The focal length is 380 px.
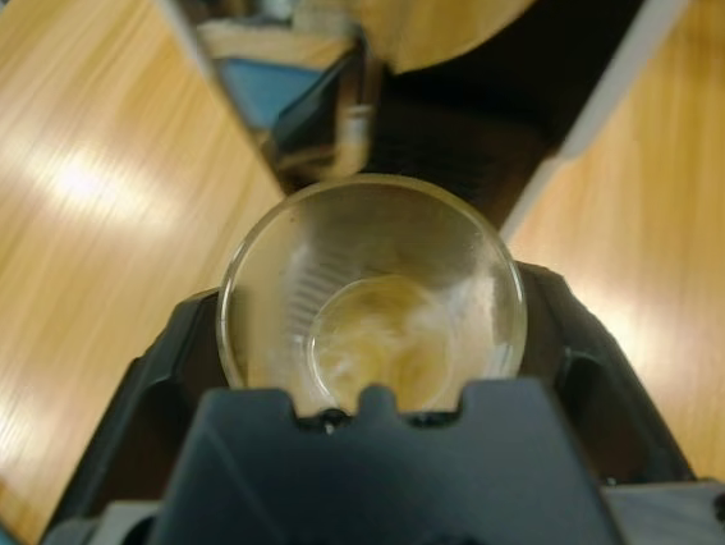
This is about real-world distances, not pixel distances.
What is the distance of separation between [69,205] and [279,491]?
26.4 centimetres

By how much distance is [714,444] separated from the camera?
165mm

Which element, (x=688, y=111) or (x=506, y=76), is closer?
(x=506, y=76)

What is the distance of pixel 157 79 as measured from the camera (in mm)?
270

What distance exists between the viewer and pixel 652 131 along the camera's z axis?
9.06 inches

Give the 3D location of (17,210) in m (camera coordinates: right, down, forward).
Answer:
(-0.213, -0.038, 0.238)

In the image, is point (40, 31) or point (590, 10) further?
point (40, 31)

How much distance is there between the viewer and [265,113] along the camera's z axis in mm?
96

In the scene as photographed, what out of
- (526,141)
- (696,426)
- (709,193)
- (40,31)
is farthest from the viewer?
(40,31)

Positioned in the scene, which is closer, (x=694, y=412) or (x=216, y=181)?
(x=694, y=412)

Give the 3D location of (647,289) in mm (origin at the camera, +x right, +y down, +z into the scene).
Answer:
(149, 9, 195)

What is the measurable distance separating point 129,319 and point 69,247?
2.46 inches

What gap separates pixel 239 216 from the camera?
22.7 cm

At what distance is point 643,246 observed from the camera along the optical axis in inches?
8.01

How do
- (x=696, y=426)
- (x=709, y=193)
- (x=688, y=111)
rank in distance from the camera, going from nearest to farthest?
(x=696, y=426) < (x=709, y=193) < (x=688, y=111)

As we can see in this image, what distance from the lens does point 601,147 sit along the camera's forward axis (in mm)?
228

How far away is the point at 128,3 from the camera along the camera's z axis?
0.300 metres

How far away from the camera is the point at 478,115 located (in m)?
0.086

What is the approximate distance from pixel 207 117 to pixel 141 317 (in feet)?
0.441

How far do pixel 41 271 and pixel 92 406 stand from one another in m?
0.089

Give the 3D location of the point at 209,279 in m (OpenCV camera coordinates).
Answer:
(-0.085, 0.004, 0.213)

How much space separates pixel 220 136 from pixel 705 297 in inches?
11.39

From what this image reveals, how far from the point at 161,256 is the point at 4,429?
0.391ft
